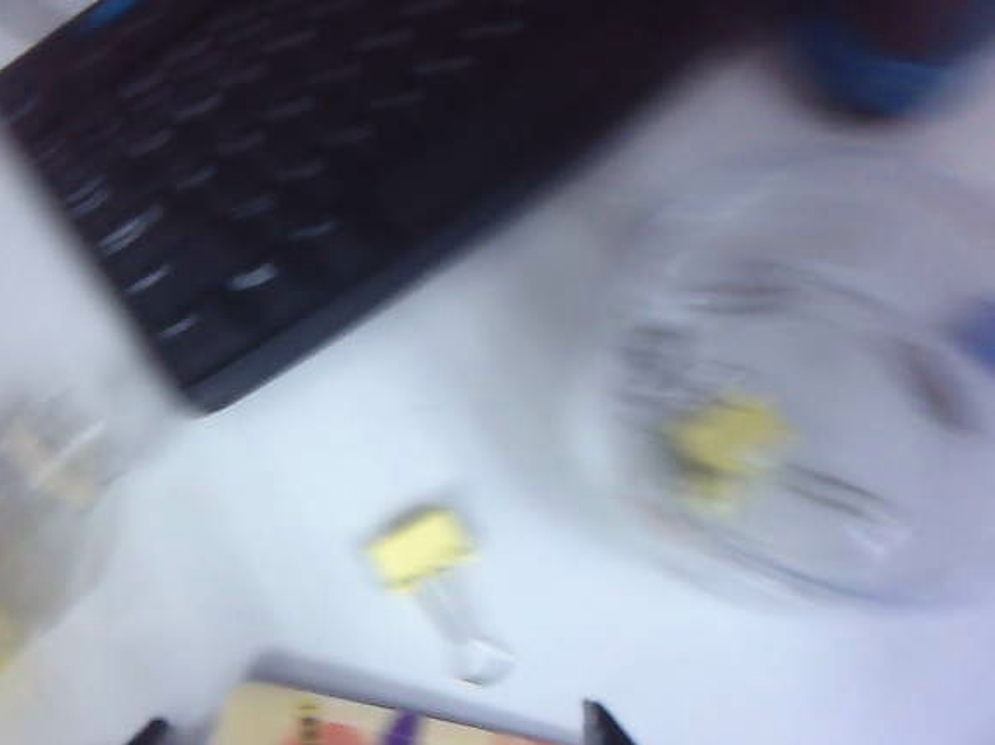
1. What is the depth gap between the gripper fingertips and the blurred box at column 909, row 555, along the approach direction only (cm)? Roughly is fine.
About 10 centimetres.
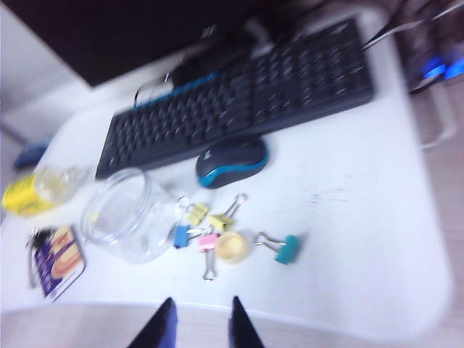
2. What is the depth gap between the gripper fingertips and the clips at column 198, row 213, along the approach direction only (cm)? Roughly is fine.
About 25 centimetres.
